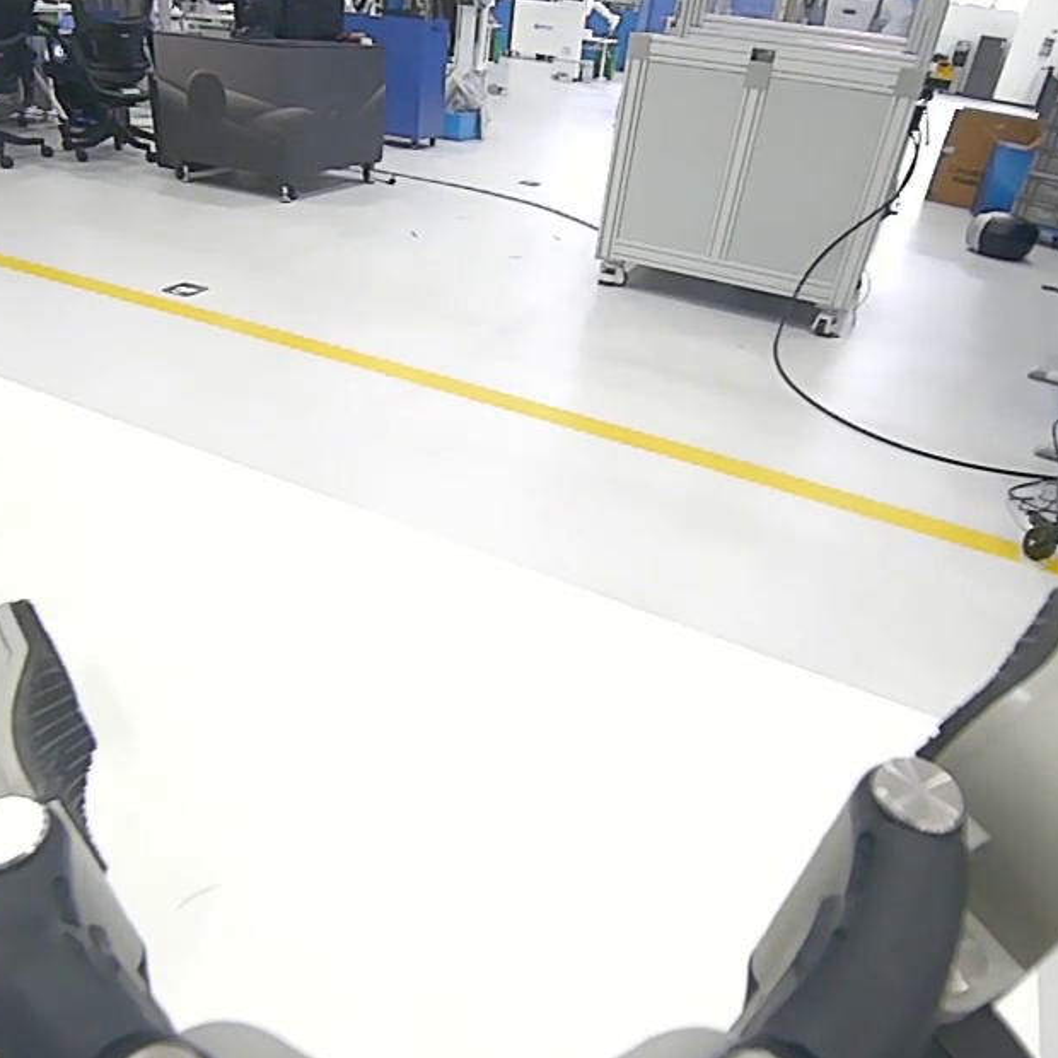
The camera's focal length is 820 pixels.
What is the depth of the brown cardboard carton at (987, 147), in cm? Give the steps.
Actual size ≈ 59.1 cm
Edges: (968, 207), (999, 111)
Size in pixels = sqrt((999 - 968)^2 + (207 - 111)^2) = 101 px
Depth = focal length * actual size / size in pixels = 820 * 59.1 / 101 = 479.8 cm
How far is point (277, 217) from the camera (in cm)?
335.0
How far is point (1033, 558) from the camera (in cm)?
182.2
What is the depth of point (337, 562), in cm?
56.5
